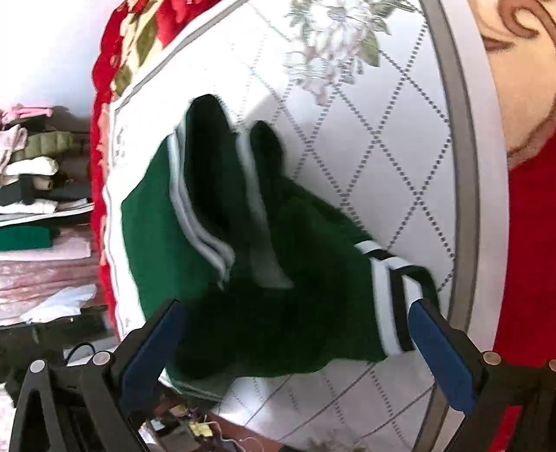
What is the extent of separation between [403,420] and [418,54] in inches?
12.39

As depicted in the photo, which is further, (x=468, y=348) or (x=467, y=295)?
(x=467, y=295)

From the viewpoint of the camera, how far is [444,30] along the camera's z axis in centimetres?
12.5

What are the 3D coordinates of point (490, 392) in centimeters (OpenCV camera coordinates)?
(5.4, 4.4, 4.1)

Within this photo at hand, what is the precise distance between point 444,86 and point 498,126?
4.8cm

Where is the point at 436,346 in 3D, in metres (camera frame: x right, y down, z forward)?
(0.056, 0.044, 0.075)

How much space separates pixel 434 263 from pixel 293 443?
1.051ft

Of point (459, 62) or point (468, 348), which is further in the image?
point (459, 62)

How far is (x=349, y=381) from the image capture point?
8.36 inches

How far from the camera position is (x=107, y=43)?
2.751ft

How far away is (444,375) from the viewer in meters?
0.065

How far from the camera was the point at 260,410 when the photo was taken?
0.309 metres

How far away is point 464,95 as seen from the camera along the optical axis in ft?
0.422

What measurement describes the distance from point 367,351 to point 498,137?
17.8 centimetres

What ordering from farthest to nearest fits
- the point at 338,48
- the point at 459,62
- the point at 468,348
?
the point at 338,48 > the point at 459,62 > the point at 468,348

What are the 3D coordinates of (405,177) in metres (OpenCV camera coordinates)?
(0.088, -0.034, 0.166)

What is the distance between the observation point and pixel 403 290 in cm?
15.1

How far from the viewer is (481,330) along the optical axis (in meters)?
0.137

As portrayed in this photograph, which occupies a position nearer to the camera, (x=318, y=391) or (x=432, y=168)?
(x=432, y=168)

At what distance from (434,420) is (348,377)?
0.322 feet

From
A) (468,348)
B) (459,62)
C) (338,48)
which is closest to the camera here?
(468,348)

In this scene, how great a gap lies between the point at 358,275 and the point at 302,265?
43mm

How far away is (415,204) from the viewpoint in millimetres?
164
